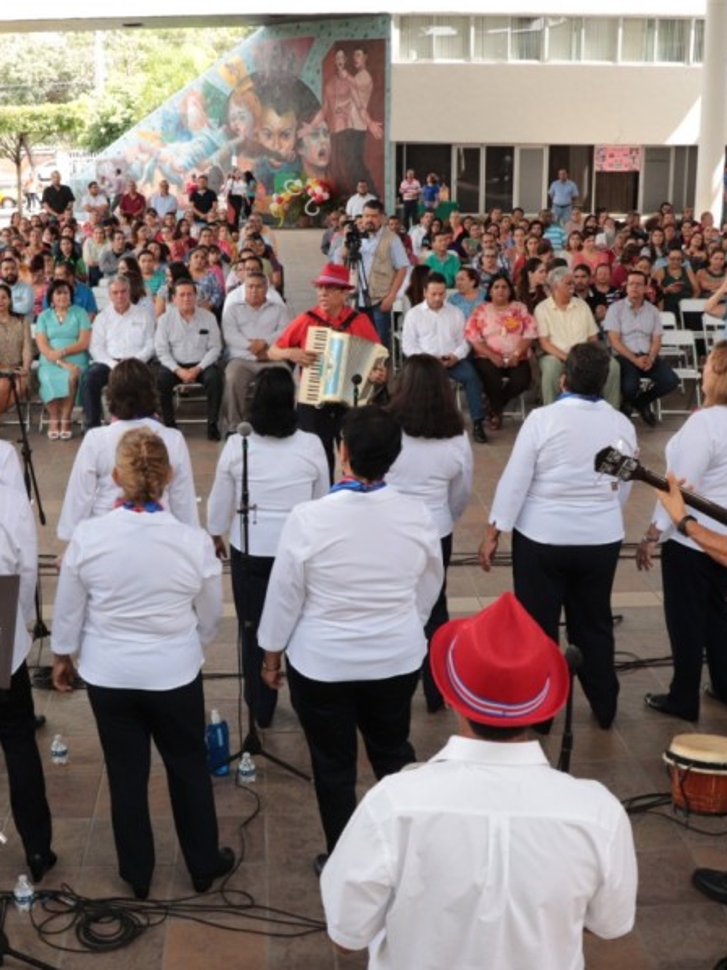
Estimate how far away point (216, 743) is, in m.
4.95
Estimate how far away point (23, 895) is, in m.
4.06
